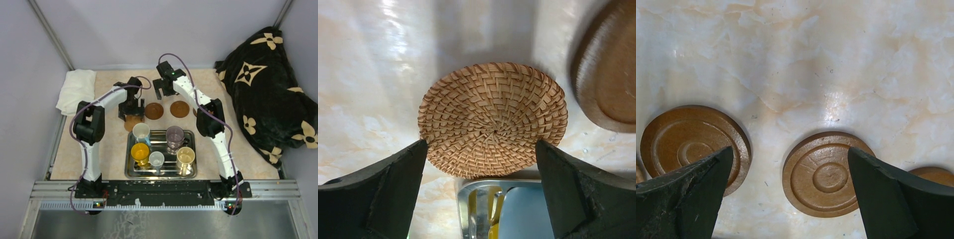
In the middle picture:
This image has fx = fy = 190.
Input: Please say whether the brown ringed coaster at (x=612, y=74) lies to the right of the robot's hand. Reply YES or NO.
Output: YES
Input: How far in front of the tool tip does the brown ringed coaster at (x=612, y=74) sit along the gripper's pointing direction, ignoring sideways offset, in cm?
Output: 1.2 cm
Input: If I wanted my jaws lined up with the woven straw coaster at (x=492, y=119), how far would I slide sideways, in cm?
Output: 0.8 cm right
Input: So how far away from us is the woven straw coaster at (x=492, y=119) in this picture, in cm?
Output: 13.4 cm
